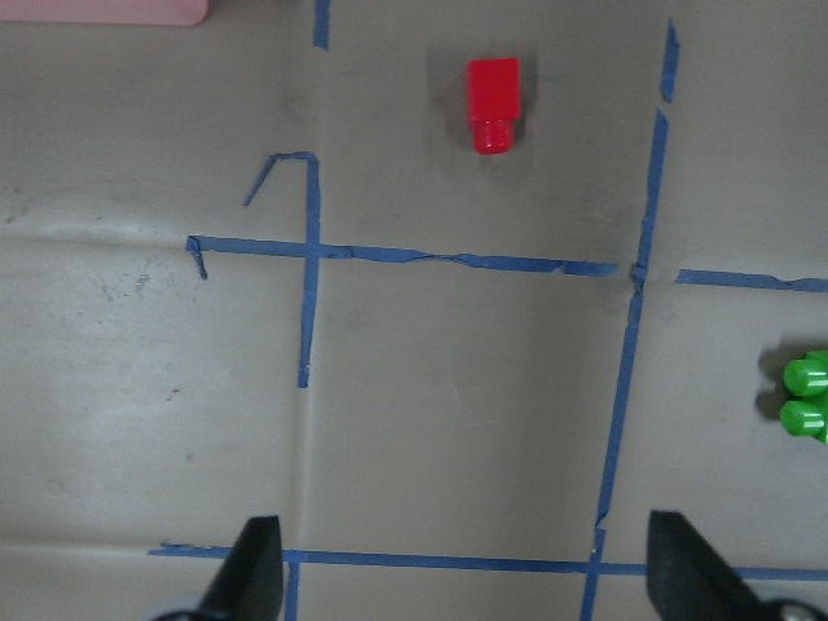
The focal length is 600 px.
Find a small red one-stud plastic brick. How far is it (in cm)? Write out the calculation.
Pixel: (493, 76)
Opposite edges: (492, 58), (495, 153)
Size in the image = sqrt((495 - 492)^2 + (153 - 58)^2) = 95 px
Physical size ≈ 5.8 cm
Distance = focal length * physical size / size in the image = 600 * 5.8 / 95 = 36.6 cm
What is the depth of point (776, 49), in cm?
41.2
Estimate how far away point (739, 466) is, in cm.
47.2
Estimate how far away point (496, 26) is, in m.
0.402
